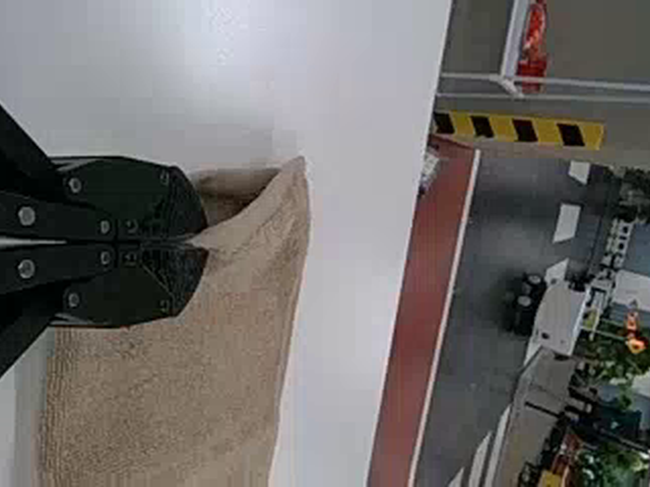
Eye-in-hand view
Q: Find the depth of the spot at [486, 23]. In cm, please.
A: 188.4 cm from the camera.
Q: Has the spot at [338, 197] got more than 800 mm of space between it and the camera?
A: Nope.
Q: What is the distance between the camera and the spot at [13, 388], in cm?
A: It's roughly 21.4 cm from the lens.
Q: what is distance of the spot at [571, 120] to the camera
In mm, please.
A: It's roughly 1697 mm from the lens.
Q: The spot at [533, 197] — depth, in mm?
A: I'd say 4419 mm.
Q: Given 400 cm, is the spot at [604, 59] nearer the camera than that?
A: Yep.
